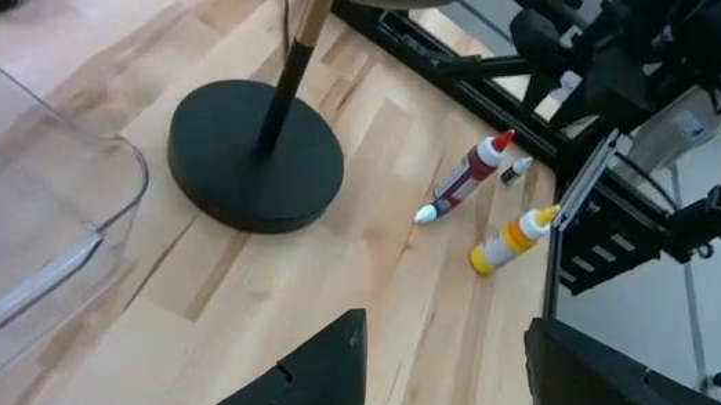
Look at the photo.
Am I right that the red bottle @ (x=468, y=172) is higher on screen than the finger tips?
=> Yep
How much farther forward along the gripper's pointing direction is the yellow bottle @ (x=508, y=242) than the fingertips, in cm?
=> 33.5
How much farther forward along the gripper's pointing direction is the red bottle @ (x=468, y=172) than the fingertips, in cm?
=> 37.3
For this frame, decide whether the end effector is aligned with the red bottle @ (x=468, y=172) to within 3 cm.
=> Nope
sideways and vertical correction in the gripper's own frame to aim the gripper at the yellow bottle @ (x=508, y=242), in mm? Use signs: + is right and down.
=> (88, 90)
